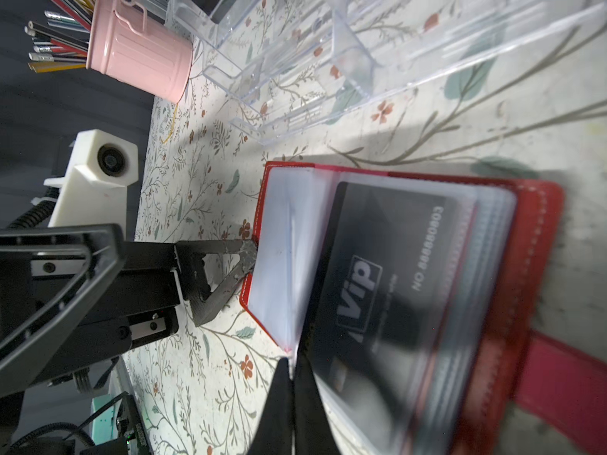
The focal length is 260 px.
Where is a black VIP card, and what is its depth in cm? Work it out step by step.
Location: (374, 315)
Opposite edges: (351, 418), (403, 190)
Size in the image = √((403 - 351)² + (418 - 190)²) = 234 px
Real size ≈ 8.2 cm
Distance from the camera = focal length × real size / size in the image = 260 × 8.2 / 234 = 9.1 cm
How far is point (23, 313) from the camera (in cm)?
10.5
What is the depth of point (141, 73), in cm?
35.5
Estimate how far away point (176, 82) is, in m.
0.377
